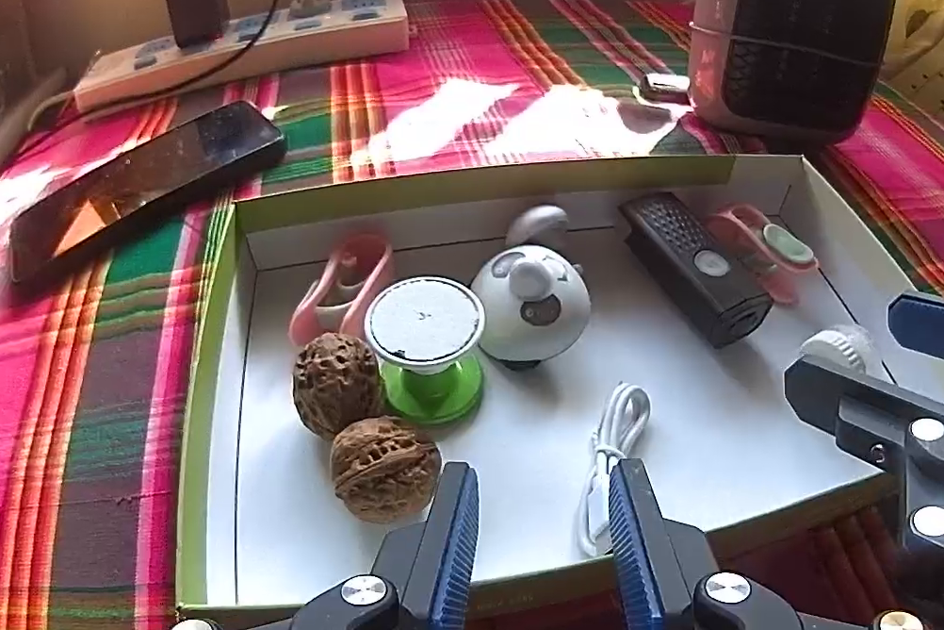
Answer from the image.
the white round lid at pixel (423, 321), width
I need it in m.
Just about 0.033 meters.

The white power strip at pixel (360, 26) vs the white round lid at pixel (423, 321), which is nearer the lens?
The white round lid is in front.

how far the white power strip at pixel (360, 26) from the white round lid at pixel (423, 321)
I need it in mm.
Estimated: 281 millimeters.

